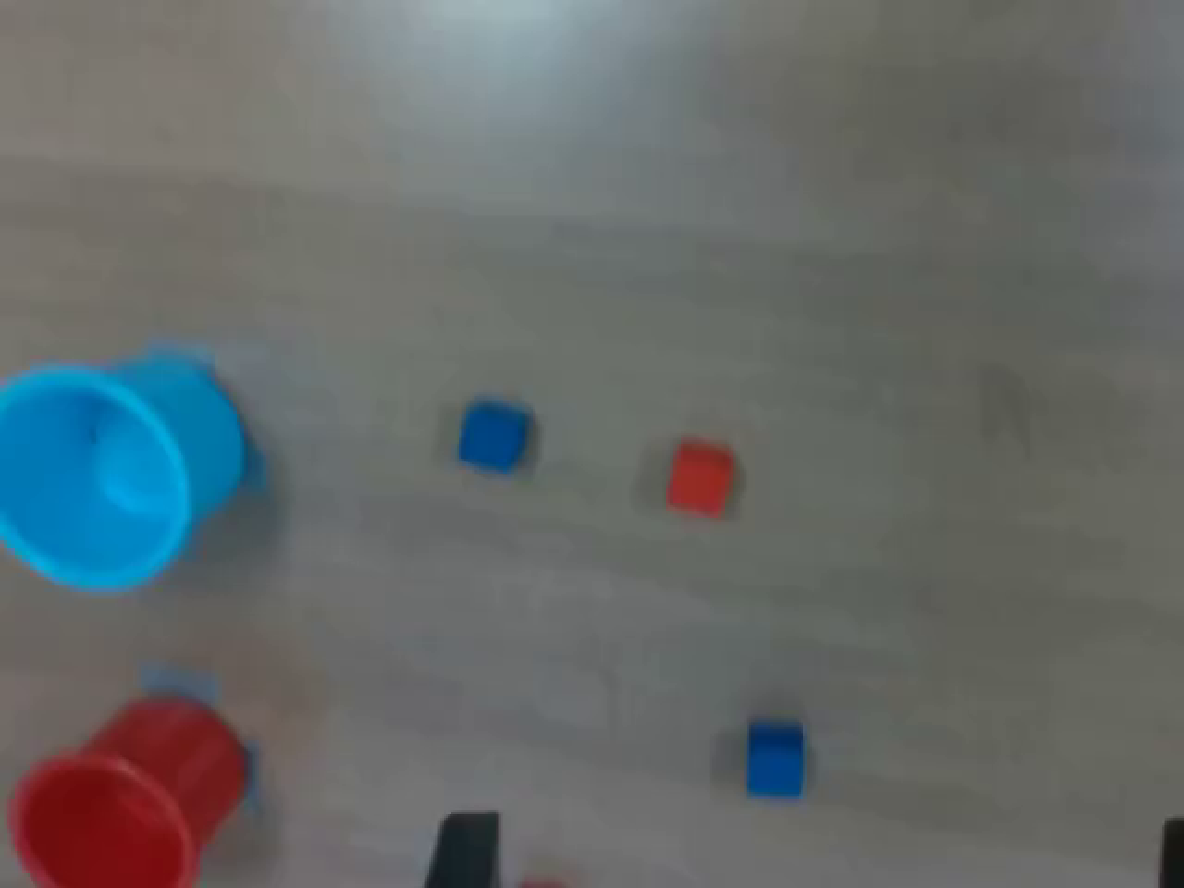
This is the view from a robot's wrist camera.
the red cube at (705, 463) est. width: 2.7 cm.
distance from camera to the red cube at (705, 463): 49.0 cm.
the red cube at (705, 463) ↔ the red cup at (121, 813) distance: 37.4 cm.
